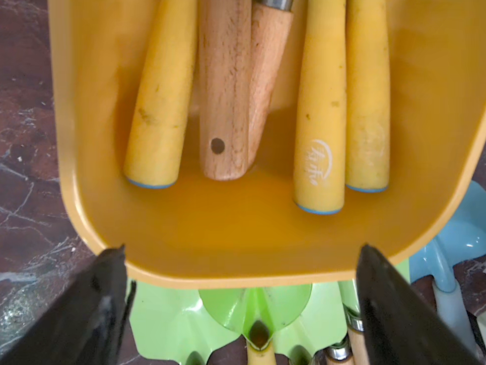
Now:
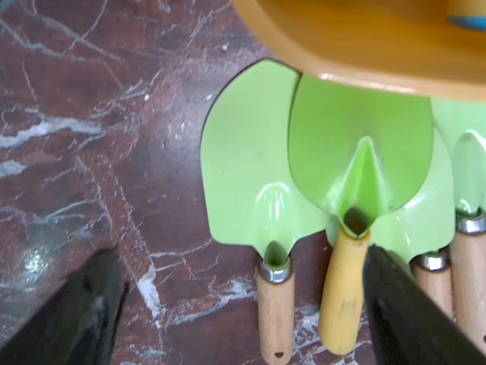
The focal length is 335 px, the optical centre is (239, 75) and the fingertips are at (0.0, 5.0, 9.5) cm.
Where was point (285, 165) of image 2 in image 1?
[194, 294]
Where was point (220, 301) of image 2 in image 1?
out of view
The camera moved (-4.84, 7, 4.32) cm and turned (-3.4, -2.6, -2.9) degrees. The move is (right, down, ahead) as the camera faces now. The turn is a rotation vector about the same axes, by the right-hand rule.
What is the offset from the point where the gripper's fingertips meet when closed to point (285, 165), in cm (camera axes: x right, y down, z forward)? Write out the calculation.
Same point in image 1: (194, 294)
Lens distortion: small, but non-square pixels can throw off triangulation
Depth by eye ≈ 17.6 cm
Right of the camera ≈ 2.4 cm
Down from the camera ≈ 4.4 cm
From the fingertips = (right, down, depth) - fingertips = (2.4, 4.4, 17.6) - (0.0, 5.0, 9.5) = (2.4, -0.6, 8.1) cm
Would the fingertips close on that exact spot? no
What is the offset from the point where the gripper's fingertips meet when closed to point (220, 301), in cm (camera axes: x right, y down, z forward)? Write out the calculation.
Same point in image 1: out of view, so can't triangulate
Depth by eye ≈ 22.4 cm
Right of the camera ≈ -1.3 cm
Down from the camera ≈ 14.2 cm
From the fingertips = (right, down, depth) - fingertips = (-1.3, 14.2, 22.4) - (0.0, 5.0, 9.5) = (-1.3, 9.2, 12.9) cm
Would the fingertips close on that exact spot? no
